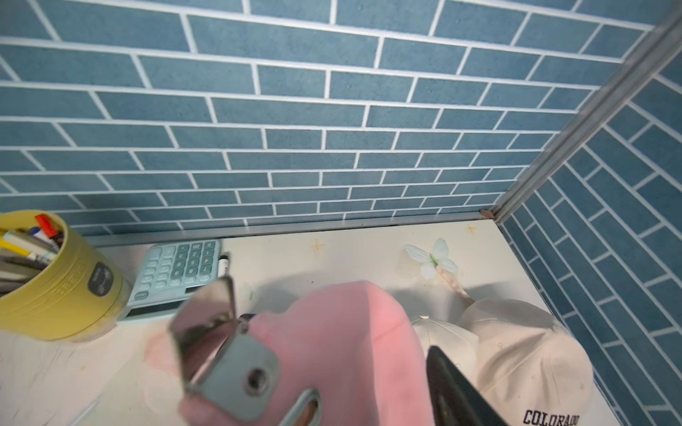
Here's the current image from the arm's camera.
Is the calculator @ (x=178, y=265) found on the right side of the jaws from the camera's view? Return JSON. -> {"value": false}
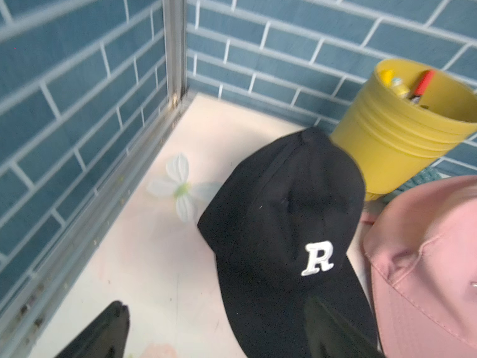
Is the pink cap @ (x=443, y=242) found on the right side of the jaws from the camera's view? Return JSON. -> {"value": true}
